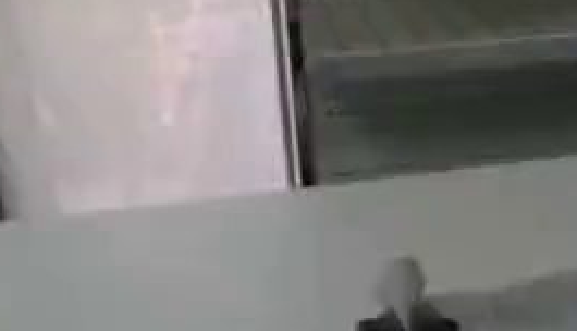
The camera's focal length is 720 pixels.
How much depth separates pixel (72, 282) from pixel (349, 179)? In centimeters, please. A rough figure will do. Write numbers in words. Answer: One hundred six centimetres.
How much depth separates pixel (40, 225) from pixel (181, 188)? In centimeters, please. A rough figure will do. Write numbers in words. Answer: One hundred twenty-eight centimetres.
How much depth separates pixel (510, 234) from pixel (64, 51)? In centimeters, please. A rough figure will do. Write numbers in words. Answer: One hundred twenty-two centimetres.
